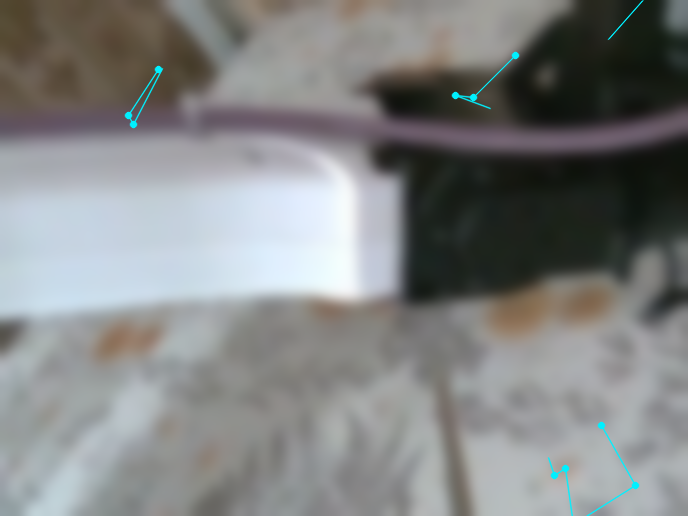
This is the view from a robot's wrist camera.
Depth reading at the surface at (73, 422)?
70.8 cm
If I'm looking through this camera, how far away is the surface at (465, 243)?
29.5 cm
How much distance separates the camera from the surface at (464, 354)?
52.3 cm
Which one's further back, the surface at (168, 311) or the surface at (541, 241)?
The surface at (168, 311)
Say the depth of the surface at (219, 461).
58.5 cm
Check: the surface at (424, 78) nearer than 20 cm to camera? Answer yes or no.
No
